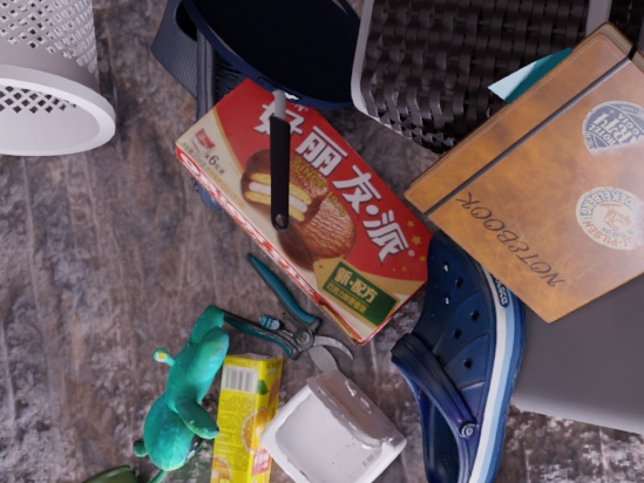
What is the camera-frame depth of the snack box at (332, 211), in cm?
95.3
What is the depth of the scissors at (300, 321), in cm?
103.3
